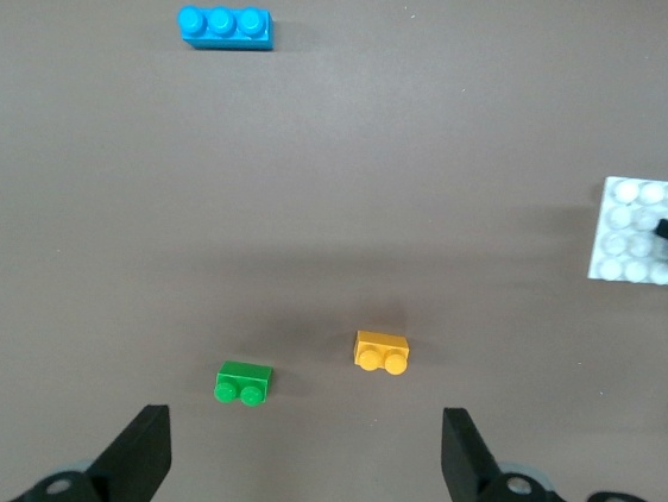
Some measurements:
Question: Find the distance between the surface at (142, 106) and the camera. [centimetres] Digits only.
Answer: 53.8

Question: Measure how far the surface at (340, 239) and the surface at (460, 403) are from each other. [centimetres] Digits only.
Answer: 27.3

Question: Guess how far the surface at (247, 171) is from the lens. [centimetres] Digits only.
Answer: 55.3

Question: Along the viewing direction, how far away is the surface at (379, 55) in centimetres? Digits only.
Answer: 52.5

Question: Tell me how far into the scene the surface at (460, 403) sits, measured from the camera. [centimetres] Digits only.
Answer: 61.2

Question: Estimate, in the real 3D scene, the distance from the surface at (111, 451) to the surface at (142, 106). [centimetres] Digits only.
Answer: 49.8

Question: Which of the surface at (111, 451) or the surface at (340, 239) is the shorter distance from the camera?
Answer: surface at (111, 451)

